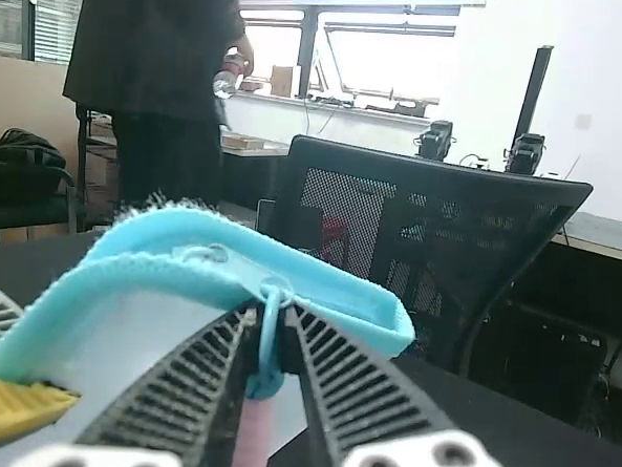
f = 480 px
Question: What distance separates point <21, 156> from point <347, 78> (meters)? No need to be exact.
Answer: 1.64

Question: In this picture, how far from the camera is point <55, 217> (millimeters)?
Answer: 1696

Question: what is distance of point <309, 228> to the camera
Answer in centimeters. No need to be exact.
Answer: 61

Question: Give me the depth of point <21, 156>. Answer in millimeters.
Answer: 1553

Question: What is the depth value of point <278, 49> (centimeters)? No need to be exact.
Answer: 278

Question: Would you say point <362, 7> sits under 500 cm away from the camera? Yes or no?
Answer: Yes.

